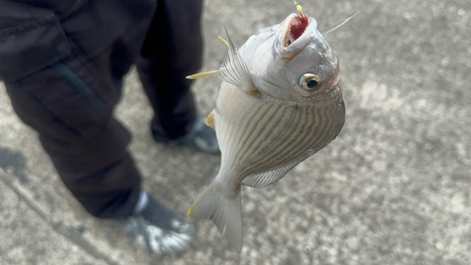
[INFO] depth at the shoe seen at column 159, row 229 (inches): 55.3
